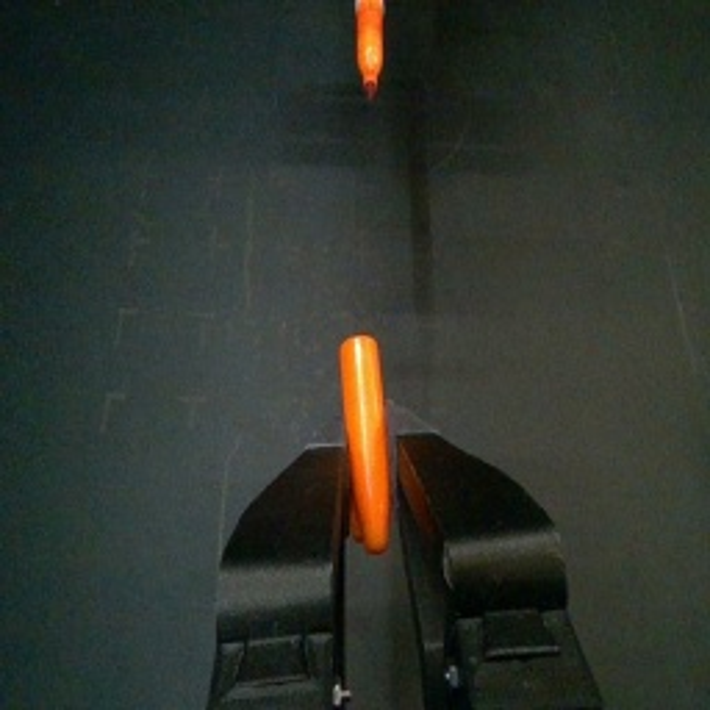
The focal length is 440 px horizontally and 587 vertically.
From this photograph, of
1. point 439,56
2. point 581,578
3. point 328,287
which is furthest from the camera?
point 439,56

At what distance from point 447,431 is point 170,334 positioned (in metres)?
0.173

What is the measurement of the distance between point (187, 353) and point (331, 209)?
118mm

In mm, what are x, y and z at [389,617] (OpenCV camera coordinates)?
(18, 100, 224)

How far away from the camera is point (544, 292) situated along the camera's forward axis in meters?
0.281

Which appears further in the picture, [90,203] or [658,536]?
[90,203]

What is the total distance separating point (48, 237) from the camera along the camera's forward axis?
284mm

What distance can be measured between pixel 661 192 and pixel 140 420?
366 mm

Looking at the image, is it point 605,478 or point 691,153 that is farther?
point 691,153

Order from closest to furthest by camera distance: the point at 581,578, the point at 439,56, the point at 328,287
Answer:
the point at 581,578
the point at 328,287
the point at 439,56

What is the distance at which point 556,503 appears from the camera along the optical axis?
24.2cm

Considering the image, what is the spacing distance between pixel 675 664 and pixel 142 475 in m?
0.292

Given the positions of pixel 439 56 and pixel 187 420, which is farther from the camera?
pixel 439 56

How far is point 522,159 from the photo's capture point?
0.312m

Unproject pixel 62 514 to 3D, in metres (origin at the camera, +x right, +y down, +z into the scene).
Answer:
(-0.159, 0.063, 0.234)

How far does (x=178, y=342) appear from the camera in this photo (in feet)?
0.868

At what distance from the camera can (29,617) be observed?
21.9cm

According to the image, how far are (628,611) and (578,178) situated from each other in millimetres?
213

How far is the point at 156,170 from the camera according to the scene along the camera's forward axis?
0.987ft

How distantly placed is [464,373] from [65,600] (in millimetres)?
237

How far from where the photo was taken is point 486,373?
0.264 metres

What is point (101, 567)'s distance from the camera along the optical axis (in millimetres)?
227

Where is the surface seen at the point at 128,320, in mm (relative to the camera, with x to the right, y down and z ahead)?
(-140, -19, 268)
